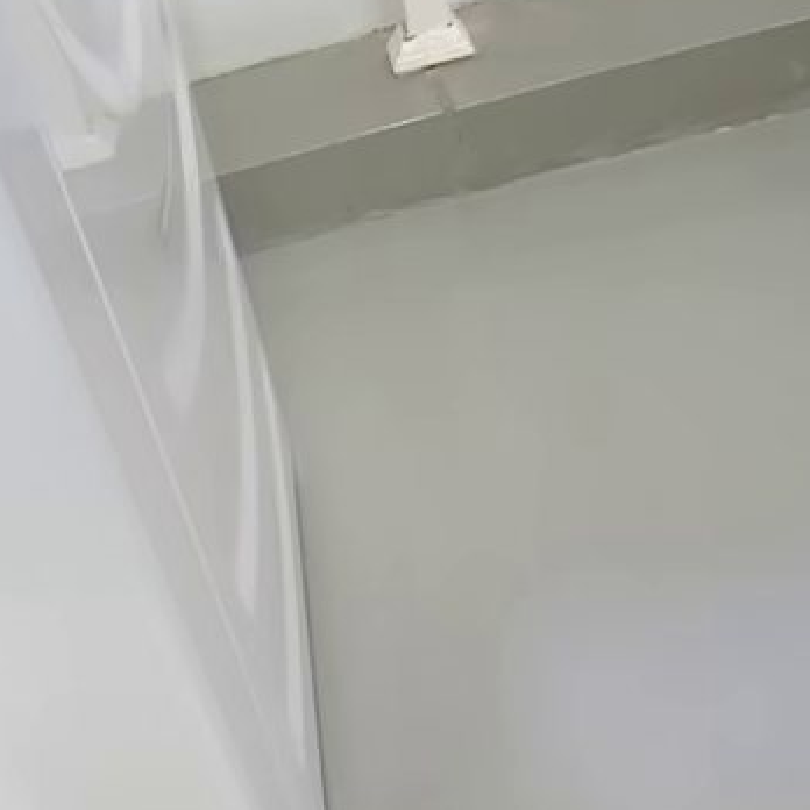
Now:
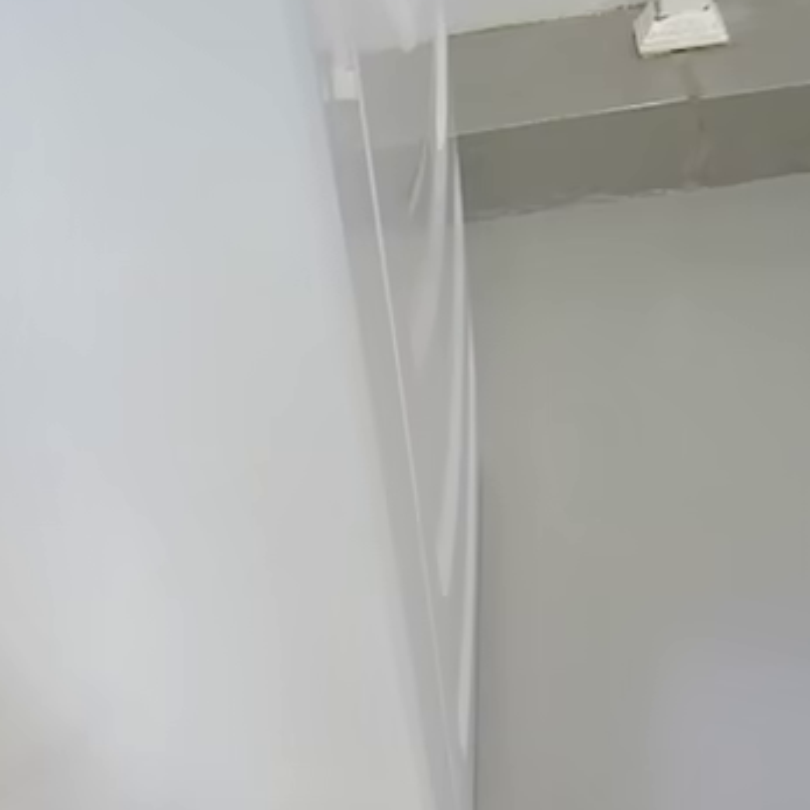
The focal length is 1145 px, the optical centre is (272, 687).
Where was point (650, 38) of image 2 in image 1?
[402, 58]
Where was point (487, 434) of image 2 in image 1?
[303, 449]
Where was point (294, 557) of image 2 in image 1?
[79, 595]
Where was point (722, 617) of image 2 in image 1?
[535, 590]
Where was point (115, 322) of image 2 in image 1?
out of view
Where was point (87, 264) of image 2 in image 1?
out of view
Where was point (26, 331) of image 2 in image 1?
out of view
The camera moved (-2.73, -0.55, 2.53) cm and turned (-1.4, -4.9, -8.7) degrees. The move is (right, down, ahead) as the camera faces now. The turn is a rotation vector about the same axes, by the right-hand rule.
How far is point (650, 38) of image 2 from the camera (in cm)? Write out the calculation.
Same point in image 1: (402, 58)
Lens distortion: too large to triangulate
Estimated depth ~ 88.5 cm
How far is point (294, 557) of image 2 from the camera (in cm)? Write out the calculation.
Same point in image 1: (79, 595)
Lens distortion: small
Corrected for the turn = (79, 595) rotated by (1.4, 4.9, 8.7) degrees = (196, 547)
Shift in x = 196 - 294 = -98 px
Pixels from centre = 196 - 272 = -76 px
Depth = (focal length * move right - pixels from centre * move ahead) / shift = (1145 * (-2.73) - (-76) * 2.53) / (-98) = (-3125.85 - (-192.28)) / (-98) = -2933.57 / (-98) = 29.9 cm
